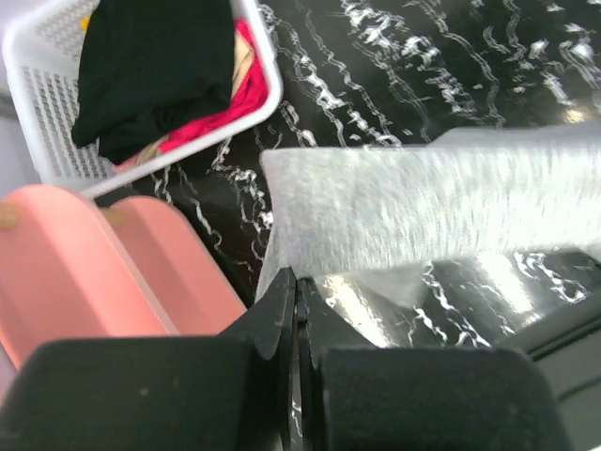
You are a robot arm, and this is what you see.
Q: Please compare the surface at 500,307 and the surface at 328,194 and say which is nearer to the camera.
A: Closer: the surface at 328,194
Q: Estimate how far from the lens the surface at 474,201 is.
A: That's 4.7 in.
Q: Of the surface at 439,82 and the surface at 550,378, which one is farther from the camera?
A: It's the surface at 439,82.
